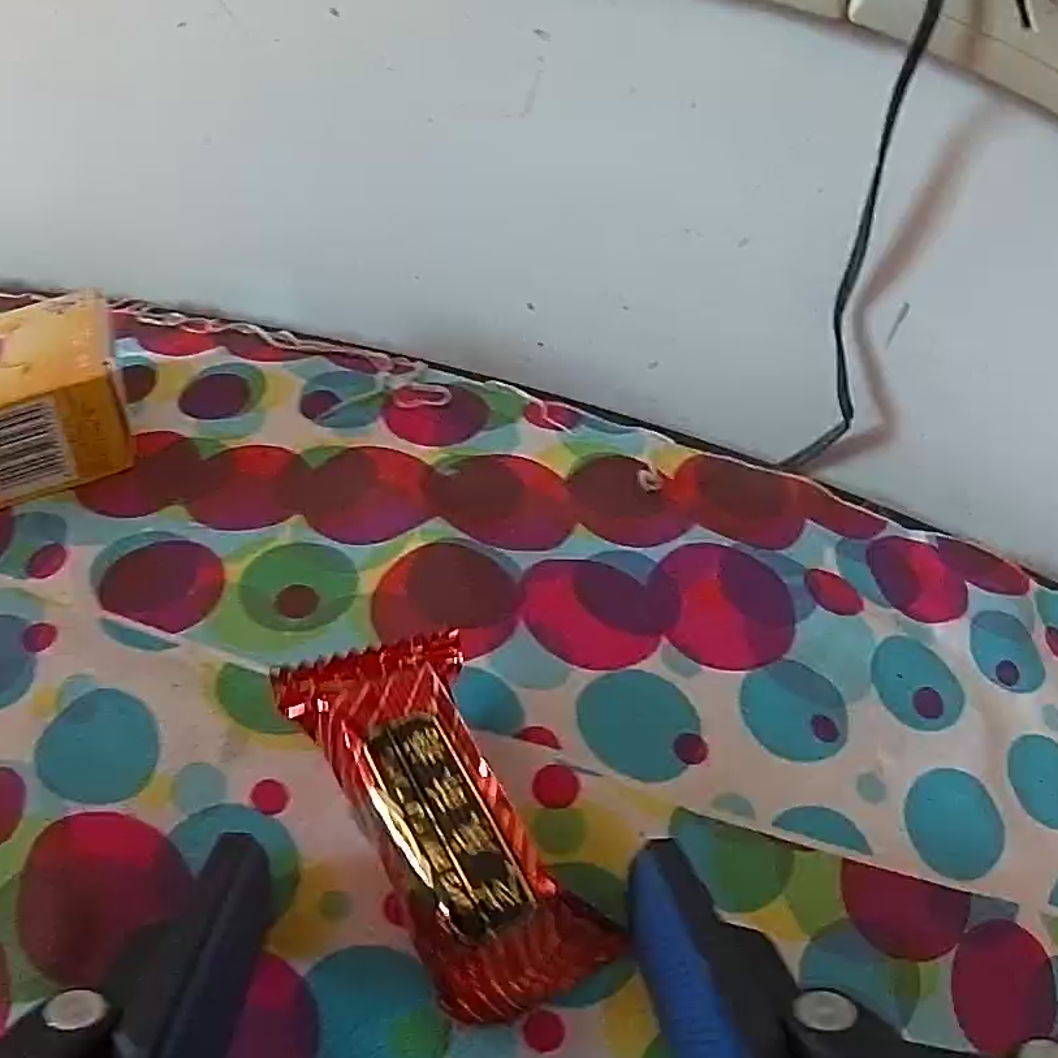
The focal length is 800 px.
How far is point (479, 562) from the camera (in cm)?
16.9
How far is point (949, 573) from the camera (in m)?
0.177
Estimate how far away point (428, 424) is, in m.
0.199
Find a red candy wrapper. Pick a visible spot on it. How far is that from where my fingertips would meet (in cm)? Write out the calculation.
Where the fingertips would meet: pixel (454, 870), depth ~ 12.9 cm
Red candy wrapper: pixel (502, 938), depth ~ 10.9 cm
Ahead = object depth - fingertip depth = 10.9 - 12.9 = -2.0 cm
Right of the fingertips ~ 0.7 cm
Down from the fingertips ~ 0.4 cm
Distance = sqrt(ahead**2 + right**2 + down**2) = sqrt((-2.0)**2 + 0.7**2 + 0.4**2) = 2.2 cm
